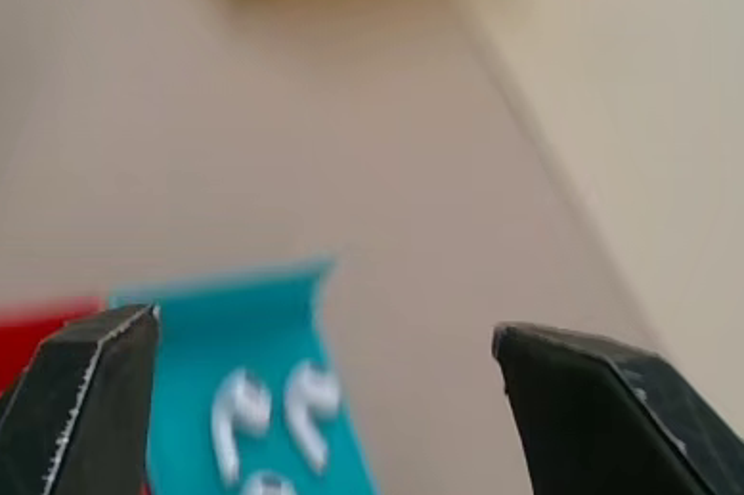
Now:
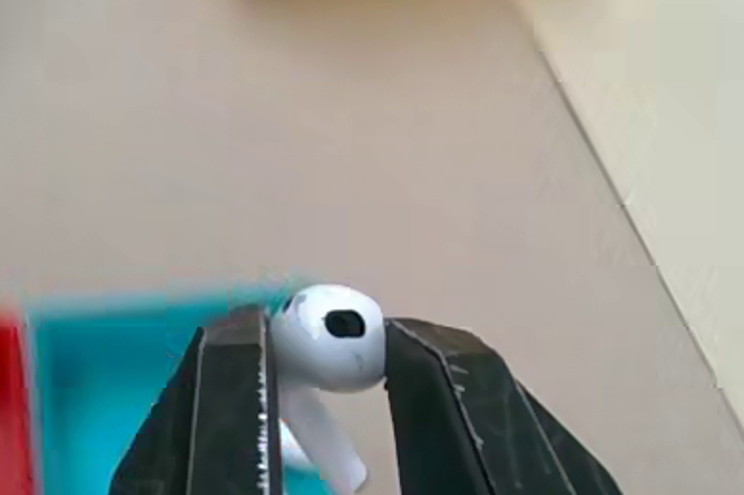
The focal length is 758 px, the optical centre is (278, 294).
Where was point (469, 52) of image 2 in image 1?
[431, 51]
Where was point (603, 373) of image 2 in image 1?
hidden
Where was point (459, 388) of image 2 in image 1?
on the gripper
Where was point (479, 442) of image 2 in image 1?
on the gripper
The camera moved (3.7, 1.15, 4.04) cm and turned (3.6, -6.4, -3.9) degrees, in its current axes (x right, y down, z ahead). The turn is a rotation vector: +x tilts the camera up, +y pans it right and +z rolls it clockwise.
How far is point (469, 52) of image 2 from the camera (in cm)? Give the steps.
Same point in image 1: (431, 51)
Lens distortion: small
With the camera's turn undone = (431, 51) rotated by (-3.6, 6.4, 3.9) degrees = (533, 110)
Shift in x = 533 - 469 = 64 px
Pixels from centre = 533 - 278 = 255 px
Depth = (focal length * move right - pixels from centre * move ahead) / shift = (758 * 3.7 - 255 * 4.04) / 64 = (2804.6 - 1030.2) / 64 = 1774.4 / 64 = 27.7 cm
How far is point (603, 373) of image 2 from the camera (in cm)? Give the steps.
Same point in image 1: hidden, so can't triangulate
Depth: about 23.2 cm
